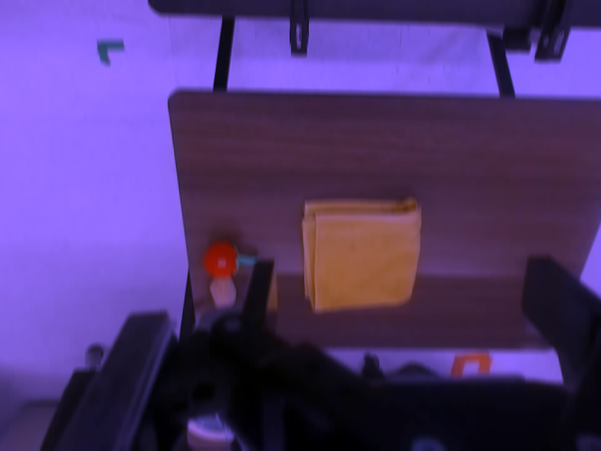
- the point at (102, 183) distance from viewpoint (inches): 58.1
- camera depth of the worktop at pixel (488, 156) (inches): 24.7
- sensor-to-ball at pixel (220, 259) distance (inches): 27.1
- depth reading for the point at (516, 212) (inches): 26.2
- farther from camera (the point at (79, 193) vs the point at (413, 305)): point at (79, 193)
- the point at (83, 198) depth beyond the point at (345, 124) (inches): 35.0
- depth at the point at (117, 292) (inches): 66.5
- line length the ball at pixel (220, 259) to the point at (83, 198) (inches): 39.5
